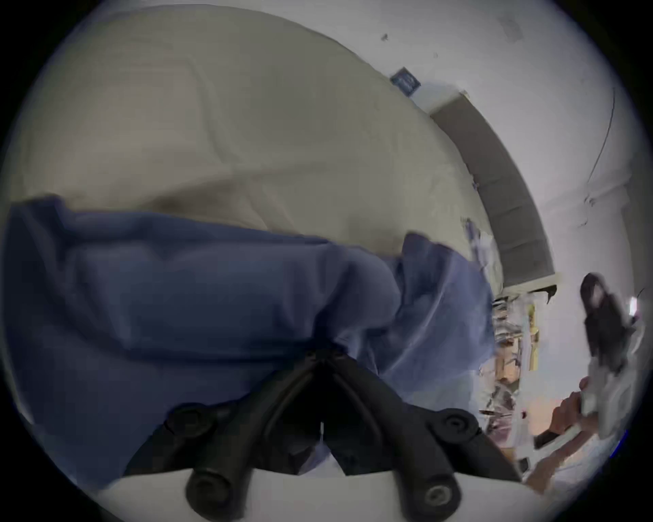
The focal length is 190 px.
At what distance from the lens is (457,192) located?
1.555 ft

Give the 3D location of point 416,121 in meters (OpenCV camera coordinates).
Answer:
(0.281, -0.441, 0.455)

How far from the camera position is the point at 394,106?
0.357 metres

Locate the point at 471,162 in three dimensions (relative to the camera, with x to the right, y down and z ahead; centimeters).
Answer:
(73.0, -50.6, 71.1)

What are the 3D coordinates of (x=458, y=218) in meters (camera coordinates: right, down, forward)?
(0.334, -0.111, 0.409)

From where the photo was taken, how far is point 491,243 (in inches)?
23.93

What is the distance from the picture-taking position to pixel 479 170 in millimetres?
684

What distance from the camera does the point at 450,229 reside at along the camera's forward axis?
33.1cm

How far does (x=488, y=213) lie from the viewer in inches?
26.10

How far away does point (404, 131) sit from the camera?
0.324m

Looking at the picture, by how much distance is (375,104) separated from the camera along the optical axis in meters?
0.279

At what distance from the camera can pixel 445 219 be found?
328 mm
